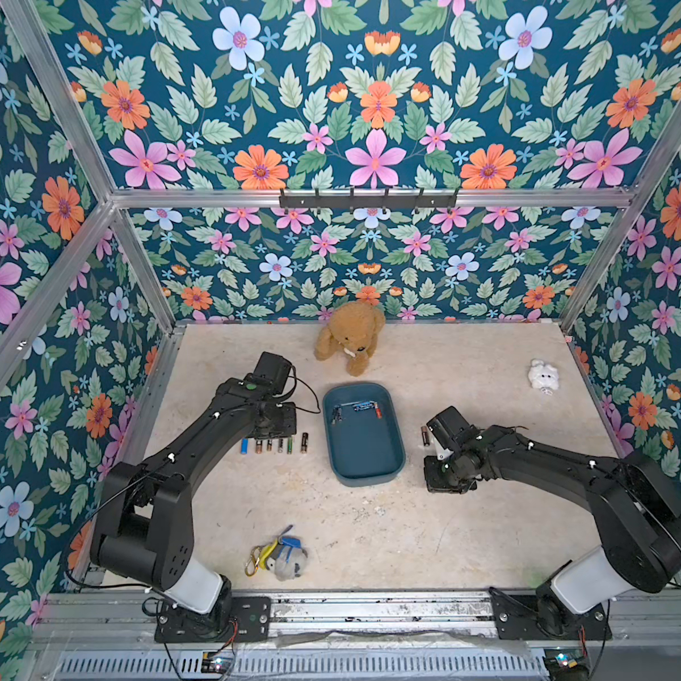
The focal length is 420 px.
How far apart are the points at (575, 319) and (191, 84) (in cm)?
113.6
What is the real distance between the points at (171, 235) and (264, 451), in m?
0.585
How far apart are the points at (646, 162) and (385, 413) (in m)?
0.795
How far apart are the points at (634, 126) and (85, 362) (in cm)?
125.5
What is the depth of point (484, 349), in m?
1.169
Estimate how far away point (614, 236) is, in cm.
101.9
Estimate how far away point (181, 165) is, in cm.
90.8
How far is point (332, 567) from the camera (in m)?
0.812
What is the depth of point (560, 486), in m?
0.541
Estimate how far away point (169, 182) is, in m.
0.938
